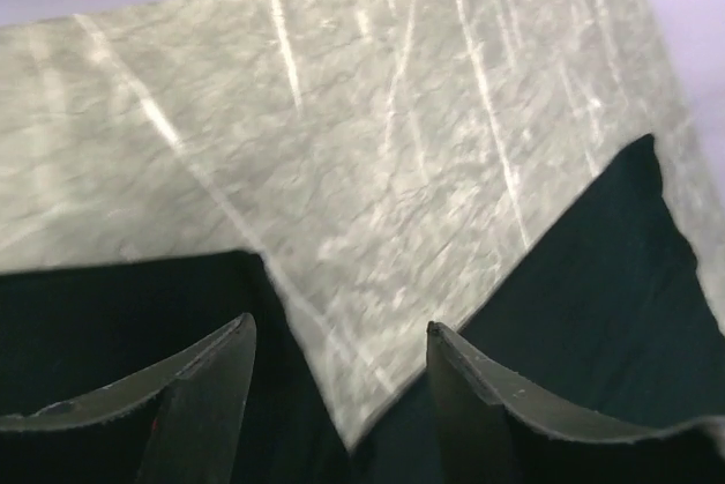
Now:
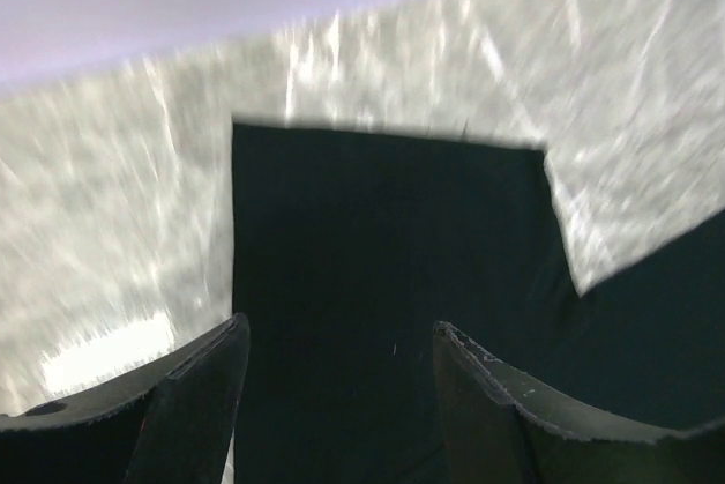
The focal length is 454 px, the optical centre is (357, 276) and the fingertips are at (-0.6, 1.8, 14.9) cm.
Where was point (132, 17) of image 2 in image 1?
out of view
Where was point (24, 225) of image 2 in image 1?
out of view
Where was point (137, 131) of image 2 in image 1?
out of view
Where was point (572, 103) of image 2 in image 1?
[301, 180]
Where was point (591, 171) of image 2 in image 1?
[344, 269]
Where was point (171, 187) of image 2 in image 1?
out of view
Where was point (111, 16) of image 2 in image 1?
out of view
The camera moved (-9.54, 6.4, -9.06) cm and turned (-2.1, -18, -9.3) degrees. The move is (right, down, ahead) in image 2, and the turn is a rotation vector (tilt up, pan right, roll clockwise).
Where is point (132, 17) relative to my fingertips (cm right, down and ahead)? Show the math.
In image 1: out of view, so can't triangulate
Depth ≈ 21.8 cm
Right of the camera ≈ -11.0 cm
Down from the camera ≈ -12.6 cm
From the fingertips = (right, down, depth) − fingertips = (-11.0, -12.6, 21.8) − (-0.6, 1.8, 14.9) = (-10.4, -14.4, 6.9) cm
Between the fingers? no
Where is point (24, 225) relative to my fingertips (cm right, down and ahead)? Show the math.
In image 1: out of view, so can't triangulate
Depth ≈ 21.0 cm
Right of the camera ≈ -15.6 cm
Down from the camera ≈ -2.4 cm
From the fingertips = (right, down, depth) − fingertips = (-15.6, -2.4, 21.0) − (-0.6, 1.8, 14.9) = (-15.0, -4.2, 6.1) cm
Between the fingers? no
